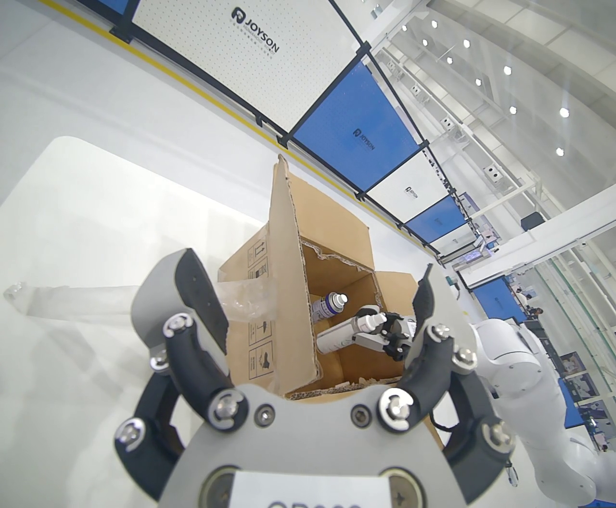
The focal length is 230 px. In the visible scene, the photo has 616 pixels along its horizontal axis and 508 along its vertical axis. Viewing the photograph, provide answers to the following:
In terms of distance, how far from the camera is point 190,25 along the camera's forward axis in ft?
4.928

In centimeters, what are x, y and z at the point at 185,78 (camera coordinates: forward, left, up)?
(172.9, 101.6, 139.3)

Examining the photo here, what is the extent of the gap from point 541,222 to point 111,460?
23.223ft

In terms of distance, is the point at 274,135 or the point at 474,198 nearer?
the point at 274,135

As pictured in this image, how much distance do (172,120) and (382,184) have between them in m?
2.605

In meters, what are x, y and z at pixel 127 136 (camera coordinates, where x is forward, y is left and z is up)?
(1.132, 0.968, 0.609)

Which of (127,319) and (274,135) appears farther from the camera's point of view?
(274,135)

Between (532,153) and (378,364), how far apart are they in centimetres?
777.7

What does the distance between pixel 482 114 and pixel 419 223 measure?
4.492 meters

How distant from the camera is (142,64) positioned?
1.450m

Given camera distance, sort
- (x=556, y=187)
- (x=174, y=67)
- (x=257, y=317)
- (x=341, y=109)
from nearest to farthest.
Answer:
(x=257, y=317), (x=174, y=67), (x=341, y=109), (x=556, y=187)

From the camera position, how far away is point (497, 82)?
5.381 meters

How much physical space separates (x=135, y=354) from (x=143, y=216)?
0.219m

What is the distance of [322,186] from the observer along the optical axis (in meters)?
2.623

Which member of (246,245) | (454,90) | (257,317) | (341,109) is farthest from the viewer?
(454,90)

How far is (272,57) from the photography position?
180.2 cm

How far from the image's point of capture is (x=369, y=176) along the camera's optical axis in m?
3.097

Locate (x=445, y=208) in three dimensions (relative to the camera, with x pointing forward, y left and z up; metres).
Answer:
(3.949, -2.299, 0.801)

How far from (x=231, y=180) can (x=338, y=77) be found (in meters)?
1.420

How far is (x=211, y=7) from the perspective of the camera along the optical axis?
144.7 cm

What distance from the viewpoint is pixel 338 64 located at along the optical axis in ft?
6.337

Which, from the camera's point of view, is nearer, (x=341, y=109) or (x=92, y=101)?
(x=92, y=101)

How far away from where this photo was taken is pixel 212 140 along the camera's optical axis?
5.319ft
